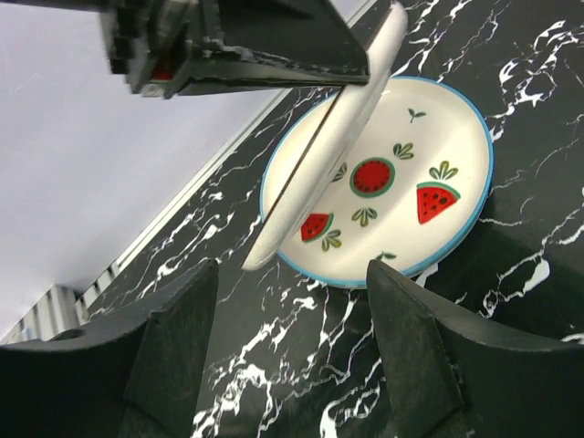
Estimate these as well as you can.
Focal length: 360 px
The white watermelon plate at (411,173) lies at roughly 30.1 cm from the camera.
The spot at (478,108) lies at roughly 32.5 cm from the camera.
The spot at (241,329) lies at roughly 34.0 cm from the camera.
